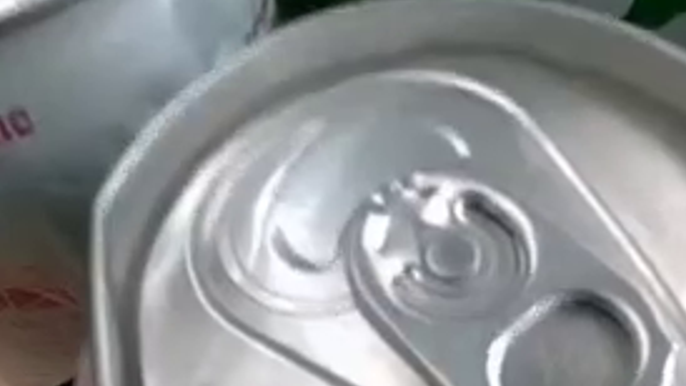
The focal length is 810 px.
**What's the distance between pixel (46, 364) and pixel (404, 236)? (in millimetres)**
Estimated: 71 mm.

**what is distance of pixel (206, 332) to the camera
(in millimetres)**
Approximately 66 mm.

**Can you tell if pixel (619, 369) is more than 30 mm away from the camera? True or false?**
True.

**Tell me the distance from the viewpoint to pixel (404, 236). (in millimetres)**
About 67 mm from the camera.

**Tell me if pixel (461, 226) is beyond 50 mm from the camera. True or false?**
True.

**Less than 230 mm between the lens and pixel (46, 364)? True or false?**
True.

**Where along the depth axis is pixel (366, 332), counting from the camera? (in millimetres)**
64 mm, roughly.

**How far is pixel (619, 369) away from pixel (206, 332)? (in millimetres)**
About 33 mm.

